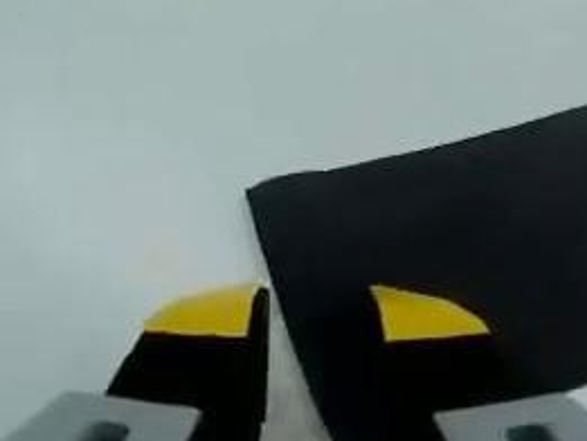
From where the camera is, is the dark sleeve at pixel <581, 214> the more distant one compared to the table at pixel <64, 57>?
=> No.
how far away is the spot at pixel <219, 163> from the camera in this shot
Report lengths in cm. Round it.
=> The camera is 18 cm from the spot at pixel <219, 163>.
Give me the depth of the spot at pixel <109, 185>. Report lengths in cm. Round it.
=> It's about 17 cm away.
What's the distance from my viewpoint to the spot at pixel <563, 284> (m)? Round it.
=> It's about 0.14 m away.
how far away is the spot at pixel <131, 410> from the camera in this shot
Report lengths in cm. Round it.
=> 7 cm, roughly.
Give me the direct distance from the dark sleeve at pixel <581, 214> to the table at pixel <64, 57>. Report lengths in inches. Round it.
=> The distance is about 10 in.
